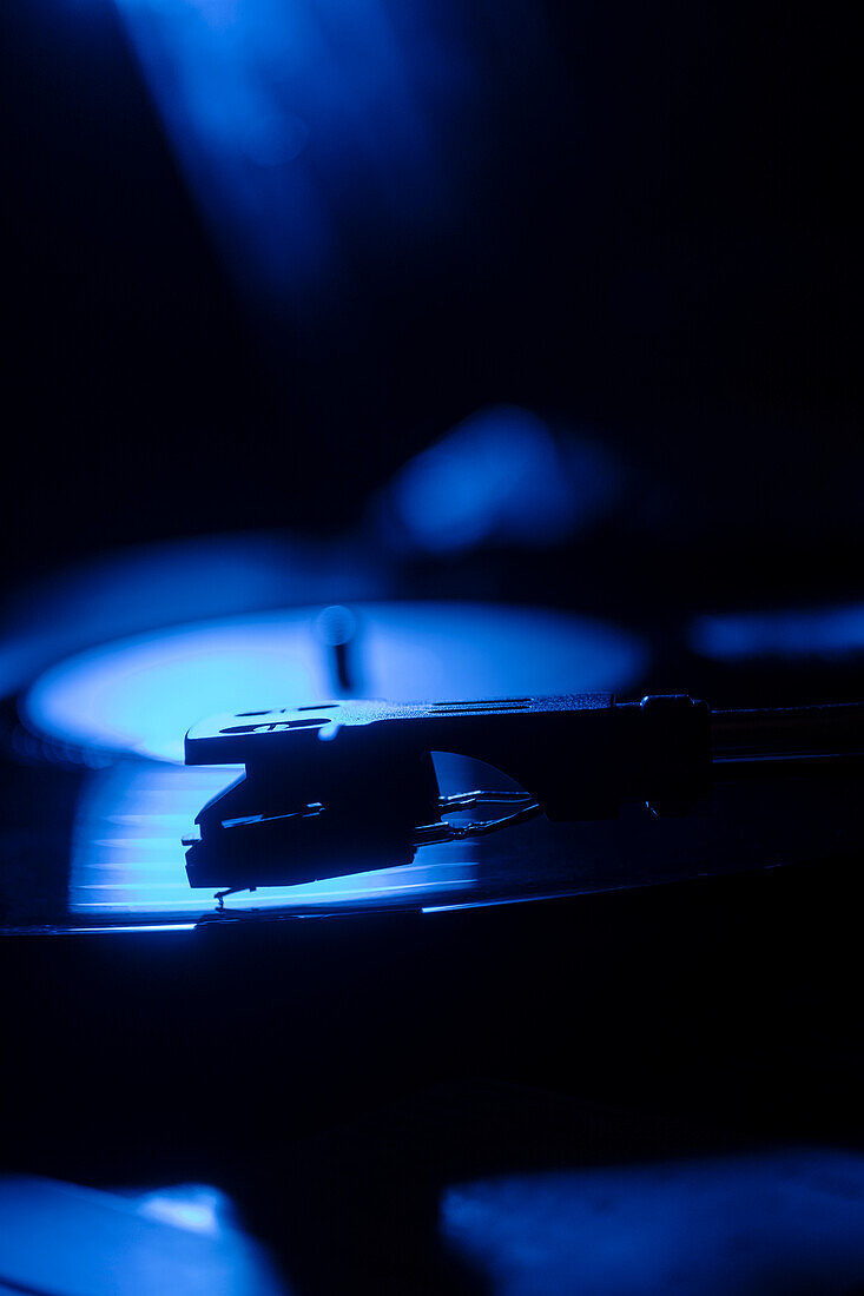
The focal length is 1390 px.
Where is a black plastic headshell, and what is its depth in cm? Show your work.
Position in the image: (391, 775)
Edge pixels: (202, 811), (707, 733)
Apparent span = √((707 - 202)² + (811 - 733)²) = 511 px
Actual span ≈ 5.4 cm
Depth = focal length · actual span / apparent span = 1390 · 5.4 / 511 = 14.7 cm
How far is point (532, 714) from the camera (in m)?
0.146
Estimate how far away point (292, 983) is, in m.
0.150
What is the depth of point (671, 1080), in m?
0.154
